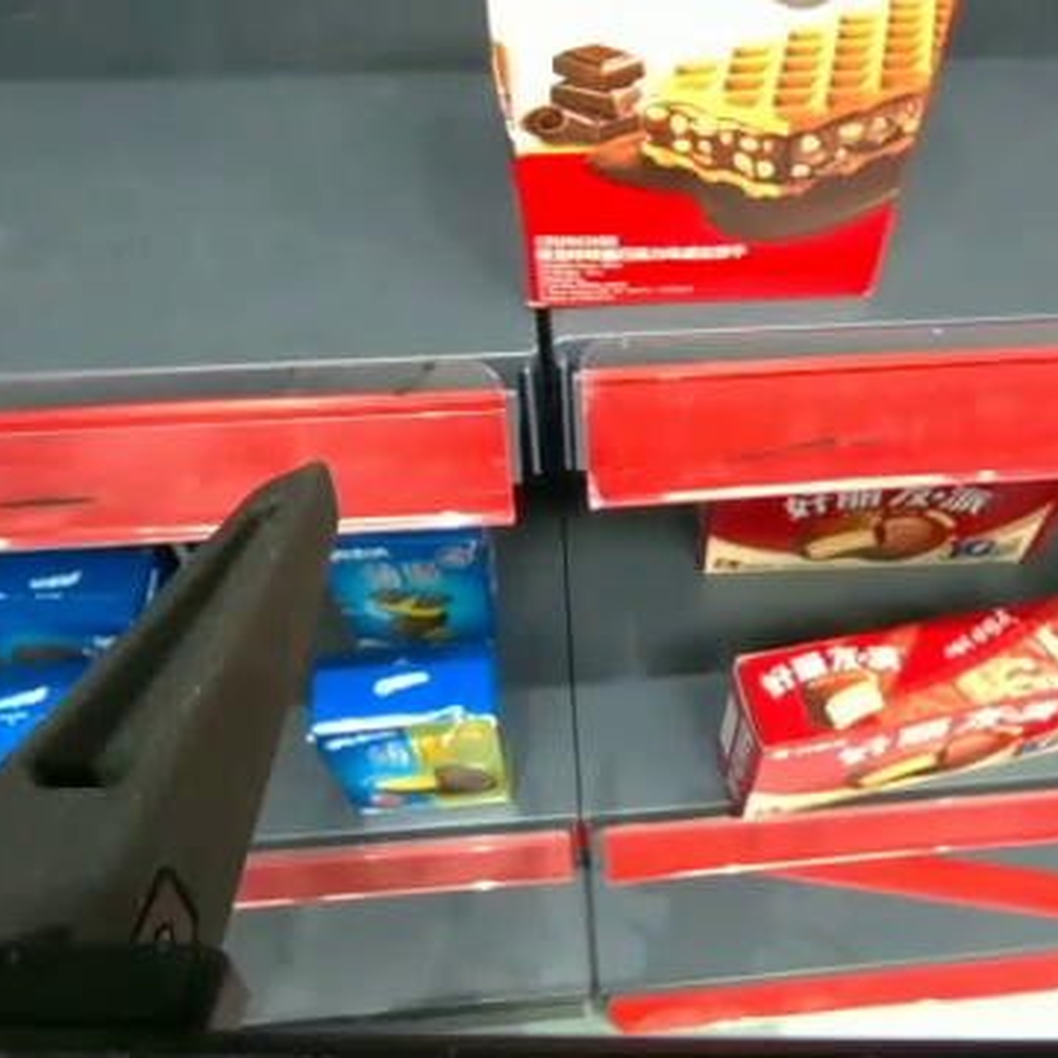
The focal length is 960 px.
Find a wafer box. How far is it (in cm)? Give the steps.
Location: (718, 148)
Edge pixels: (512, 152), (912, 152)
Apparent size = 912 - 512 = 400 px
Real size ~ 9.5 cm
Depth = focal length * real size / apparent size = 960 * 9.5 / 400 = 22.8 cm
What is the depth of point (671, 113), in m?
0.21
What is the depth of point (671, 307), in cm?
25.9
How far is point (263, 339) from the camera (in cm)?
27.2
